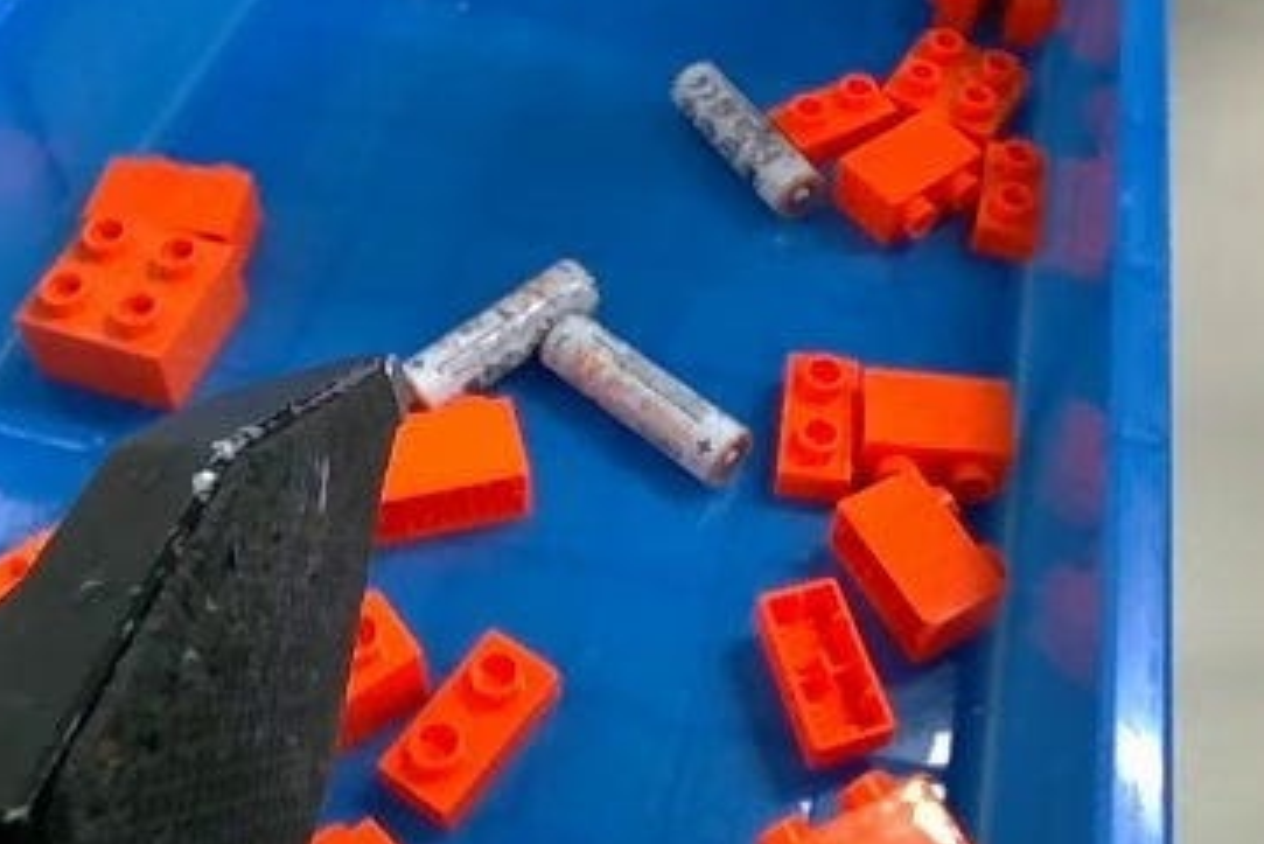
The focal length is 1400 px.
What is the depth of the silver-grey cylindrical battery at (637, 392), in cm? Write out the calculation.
Real span ~ 4.6 cm
Edge pixels: (550, 330), (738, 464)
Span in pixels = sqrt((738 - 550)**2 + (464 - 330)**2) = 231 px
Distance from the camera = focal length * real span / span in pixels = 1400 * 4.6 / 231 = 27.9 cm
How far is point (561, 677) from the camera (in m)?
0.241
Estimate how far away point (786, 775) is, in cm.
23.2
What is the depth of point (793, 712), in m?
0.232
